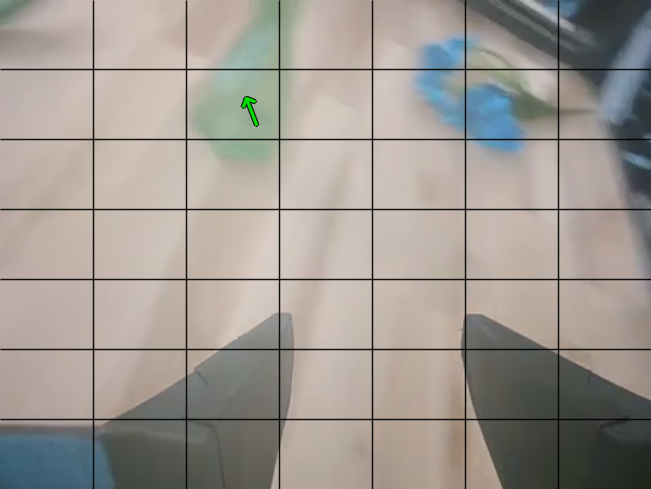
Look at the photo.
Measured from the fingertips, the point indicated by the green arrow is 0.212 metres away.
